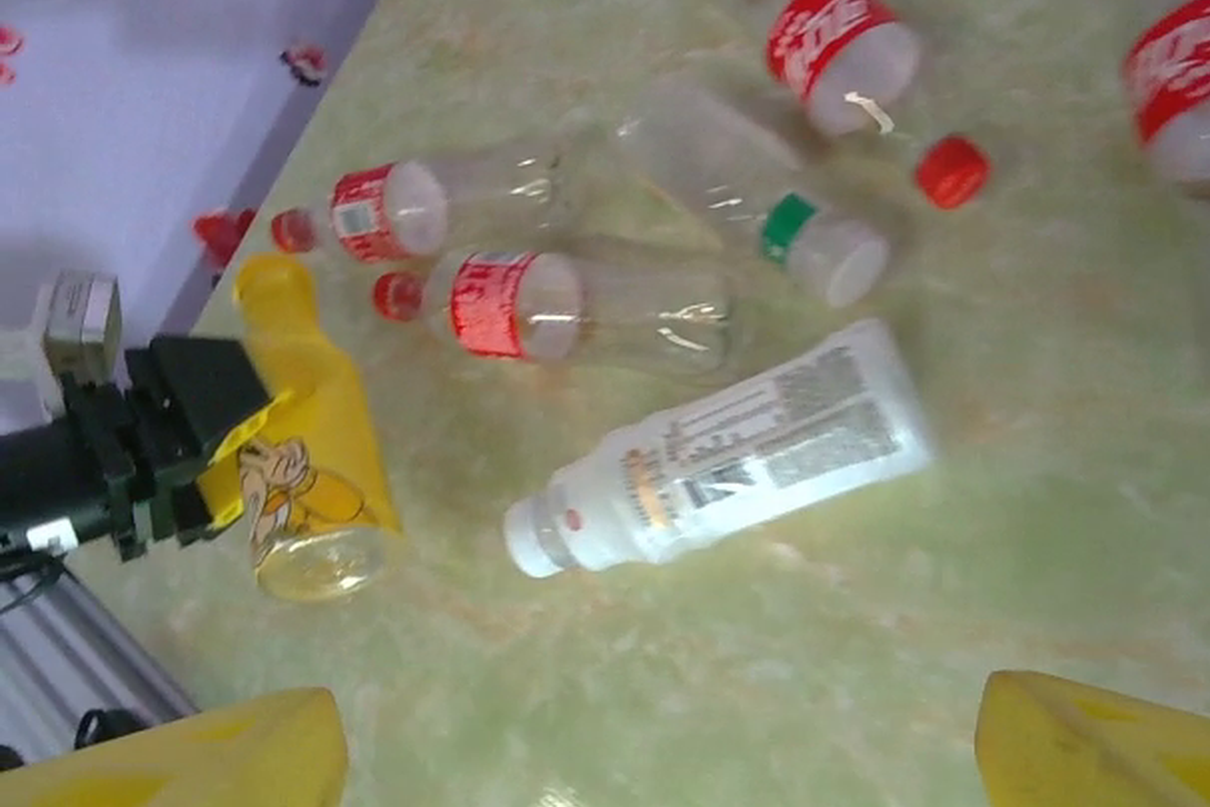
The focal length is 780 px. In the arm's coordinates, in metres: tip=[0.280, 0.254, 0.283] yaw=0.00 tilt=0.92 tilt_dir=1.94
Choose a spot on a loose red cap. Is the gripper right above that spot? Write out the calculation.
Loose red cap: at (953, 170)
Where the gripper would land: (943, 728)
Offset right in the picture ≈ 0.047 m
Offset up in the picture ≈ 0.230 m
Picture right, in the arm's axes = (cos(yaw), sin(yaw)) = (cos(0.00), sin(0.00)) = (1.000, 0.000)
Picture up, in the arm's axes = (-sin(yaw), cos(yaw)) = (0.000, 1.000)
Move = offset right · picture right + offset up · picture up = 0.047 · (1.000, 0.000) + 0.230 · (0.000, 1.000) = (0.047, 0.230) m
Target = tip + move = (0.280, 0.254) + (0.047, 0.230) = (0.327, 0.484) m
Length of the move = √(0.047² + 0.230²) = 0.235 m
Lined up (within 0.02 m)? 0.235 ≥ 0.02, so no
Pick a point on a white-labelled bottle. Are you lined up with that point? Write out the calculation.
White-labelled bottle: at (729, 452)
Where the gripper would land: (943, 728)
Offset right in the picture ≈ -0.060 m
Offset up in the picture ≈ 0.108 m
Picture right, in the arm's axes = (cos(yaw), sin(yaw)) = (cos(0.00), sin(0.00)) = (1.000, 0.000)
Picture up, in the arm's axes = (-sin(yaw), cos(yaw)) = (0.000, 1.000)
Move = offset right · picture right + offset up · picture up = -0.060 · (1.000, 0.000) + 0.108 · (0.000, 1.000) = (-0.060, 0.108) m
Target = tip + move = (0.280, 0.254) + (-0.060, 0.108) = (0.220, 0.362) m
Length of the move = √((-0.060)² + 0.108²) = 0.124 m
Lined up (within 0.02 m)? 0.124 ≥ 0.02, so no
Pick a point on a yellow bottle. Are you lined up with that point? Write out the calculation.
Yellow bottle: at (302, 460)
Where the gripper would land: (943, 728)
Offset right in the picture ≈ -0.246 m
Offset up in the picture ≈ 0.120 m
Picture right, in the arm's axes = (cos(yaw), sin(yaw)) = (cos(0.00), sin(0.00)) = (1.000, 0.000)
Picture up, in the arm's axes = (-sin(yaw), cos(yaw)) = (0.000, 1.000)
Move = offset right · picture right + offset up · picture up = -0.246 · (1.000, 0.000) + 0.120 · (0.000, 1.000) = (-0.246, 0.120) m
Target = tip + move = (0.280, 0.254) + (-0.246, 0.120) = (0.034, 0.374) m
Length of the move = √((-0.246)² + 0.120²) = 0.274 m
Lined up (within 0.02 m)? 0.274 ≥ 0.02, so no
